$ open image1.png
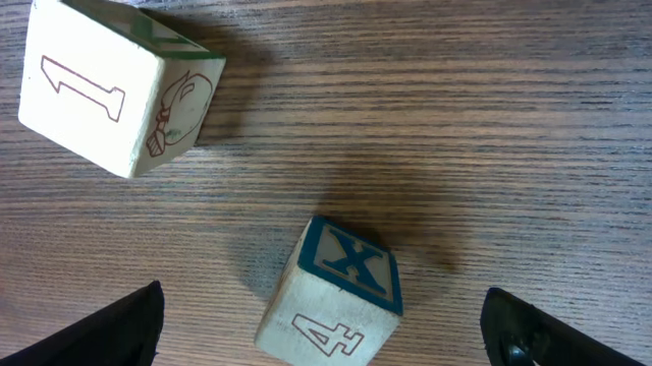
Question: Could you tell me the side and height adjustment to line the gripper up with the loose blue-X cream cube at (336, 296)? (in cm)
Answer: right 0.4 cm, up 1.3 cm

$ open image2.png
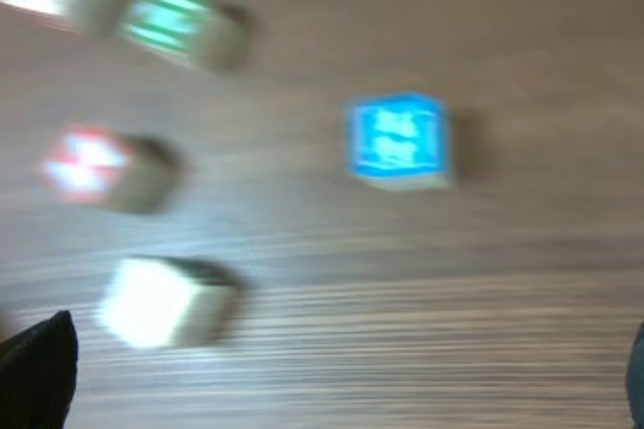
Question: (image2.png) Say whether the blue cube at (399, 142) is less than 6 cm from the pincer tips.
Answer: nope

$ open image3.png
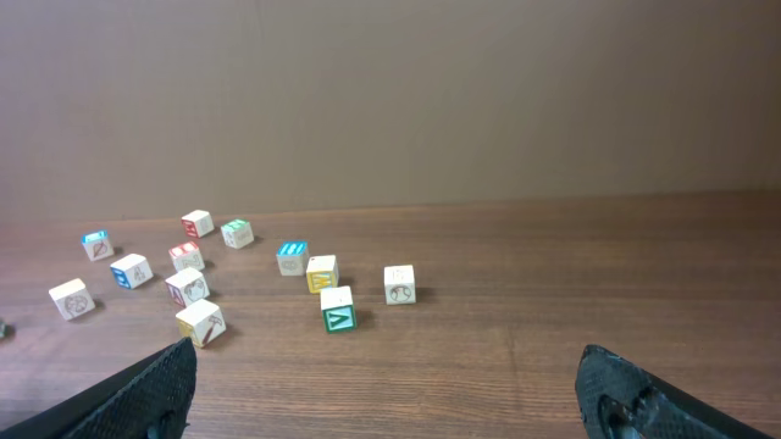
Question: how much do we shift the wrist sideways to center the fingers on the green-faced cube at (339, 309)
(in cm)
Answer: left 4.5 cm

